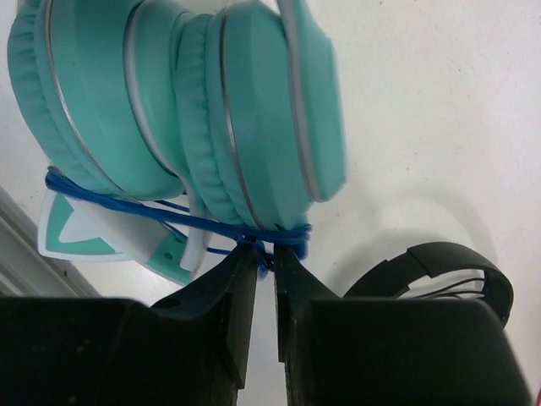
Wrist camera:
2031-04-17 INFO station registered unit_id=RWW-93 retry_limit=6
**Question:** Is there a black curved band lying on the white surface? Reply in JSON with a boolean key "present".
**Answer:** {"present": true}

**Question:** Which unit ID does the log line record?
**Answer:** The log line records the unit ID RWW-93.

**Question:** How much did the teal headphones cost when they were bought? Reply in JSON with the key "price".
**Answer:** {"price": "can't tell from the photo"}

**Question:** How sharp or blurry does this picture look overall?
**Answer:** The picture looks somewhat soft and blurry rather than crisp.

